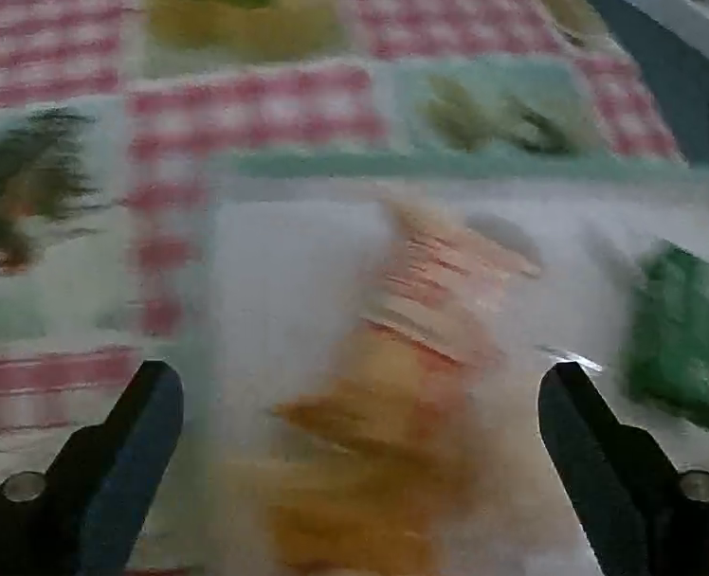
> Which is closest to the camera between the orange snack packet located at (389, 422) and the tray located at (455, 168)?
the orange snack packet
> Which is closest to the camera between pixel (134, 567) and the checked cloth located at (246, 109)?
pixel (134, 567)
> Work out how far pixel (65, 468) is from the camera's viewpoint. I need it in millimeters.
76mm
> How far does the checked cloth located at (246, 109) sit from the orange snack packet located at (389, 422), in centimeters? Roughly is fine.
16cm
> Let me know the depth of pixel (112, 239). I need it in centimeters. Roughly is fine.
22cm
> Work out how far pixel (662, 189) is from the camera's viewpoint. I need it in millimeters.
256mm
